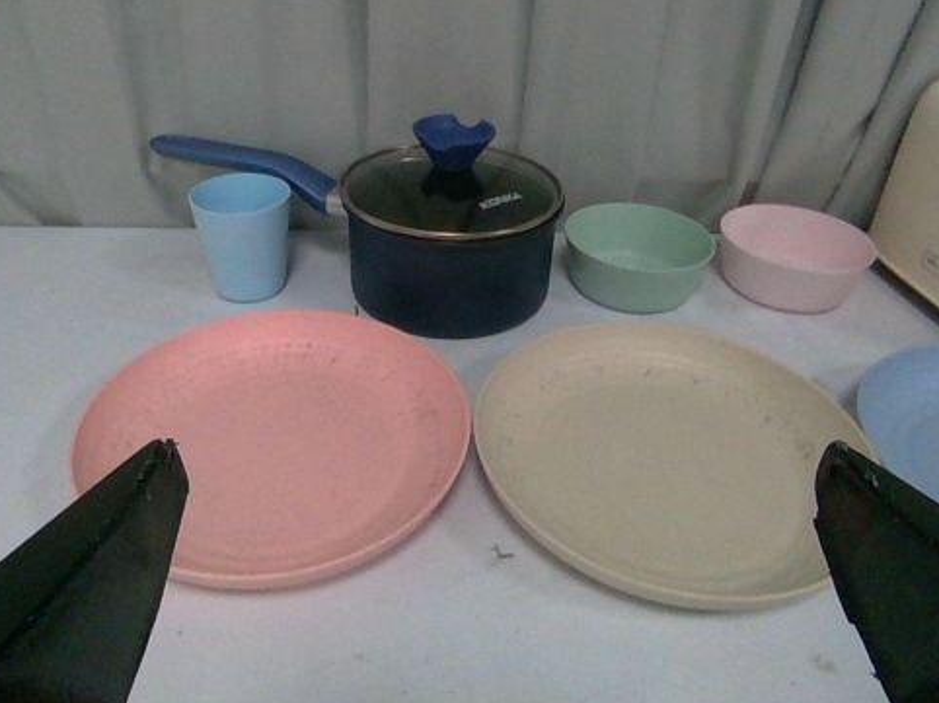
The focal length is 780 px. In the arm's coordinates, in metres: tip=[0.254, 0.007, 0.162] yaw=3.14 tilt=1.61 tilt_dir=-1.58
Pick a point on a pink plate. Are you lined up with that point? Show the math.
Pink plate: pixel (271, 439)
Going straight down, the gripper lands: below the picture
Offset right in the picture ≈ -0.084 m
Offset up in the picture ≈ 0.298 m
Picture right, in the arm's axes = (cos(yaw), sin(yaw)) = (cos(3.14), sin(3.14)) = (-1.000, 0.002)
Picture up, in the arm's axes = (-sin(yaw), cos(yaw)) = (-0.002, -1.000)
Move = offset right * picture right + offset up * picture up = -0.084 * (-1.000, 0.002) + 0.298 * (-0.002, -1.000) = (0.083, -0.298) m
Target = tip + move = (0.254, 0.007) + (0.083, -0.298) = (0.337, -0.291) m
Distance to move = sqrt(0.083^2 + (-0.298)^2) = 0.309 m
Lined up (within 0.02 m)? 0.309 >= 0.02, so no
